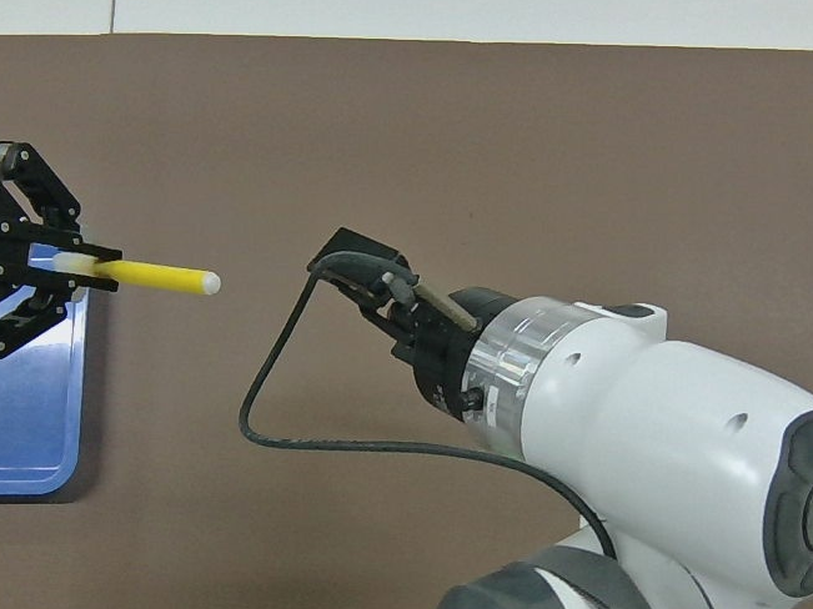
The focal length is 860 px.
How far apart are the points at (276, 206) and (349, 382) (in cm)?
20.3
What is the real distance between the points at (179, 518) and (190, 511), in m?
0.013
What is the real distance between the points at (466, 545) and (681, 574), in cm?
49.7
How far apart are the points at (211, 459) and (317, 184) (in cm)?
31.0
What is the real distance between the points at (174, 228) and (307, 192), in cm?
14.4
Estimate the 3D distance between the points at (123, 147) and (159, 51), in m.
0.115
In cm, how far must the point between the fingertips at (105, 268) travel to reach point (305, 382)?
29.9
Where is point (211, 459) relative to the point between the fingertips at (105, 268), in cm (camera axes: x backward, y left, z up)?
-25.2, 0.0, -16.2
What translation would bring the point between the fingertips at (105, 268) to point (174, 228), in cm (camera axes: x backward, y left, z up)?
-28.6, 4.9, 7.7
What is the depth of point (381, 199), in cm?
91.1
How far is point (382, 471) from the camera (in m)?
0.863
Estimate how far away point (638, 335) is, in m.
0.407
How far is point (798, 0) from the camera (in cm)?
94.4
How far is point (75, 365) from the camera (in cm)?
85.1
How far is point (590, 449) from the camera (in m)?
0.366
